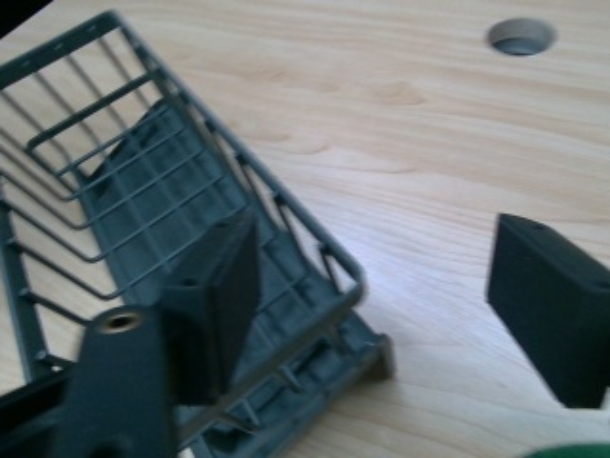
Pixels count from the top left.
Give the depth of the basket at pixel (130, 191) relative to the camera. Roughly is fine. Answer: approximately 268 millimetres
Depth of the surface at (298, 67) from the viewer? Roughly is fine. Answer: approximately 347 millimetres
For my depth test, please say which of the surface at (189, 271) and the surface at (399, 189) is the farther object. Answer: the surface at (399, 189)
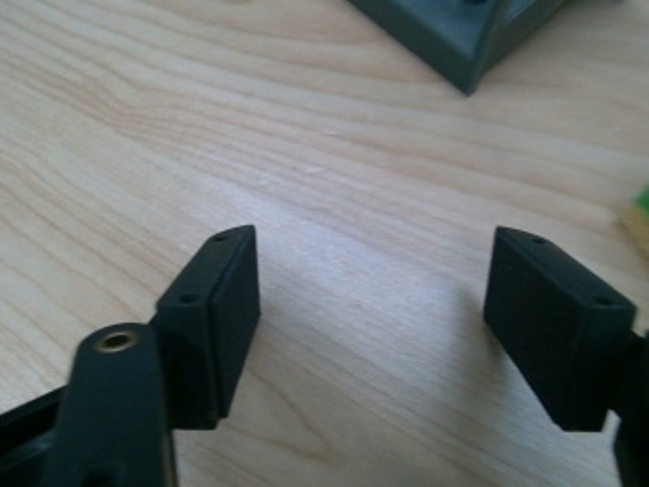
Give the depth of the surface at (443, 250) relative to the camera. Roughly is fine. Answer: approximately 116 millimetres
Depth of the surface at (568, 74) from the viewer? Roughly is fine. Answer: approximately 148 millimetres
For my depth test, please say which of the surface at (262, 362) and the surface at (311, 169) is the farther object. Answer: the surface at (311, 169)
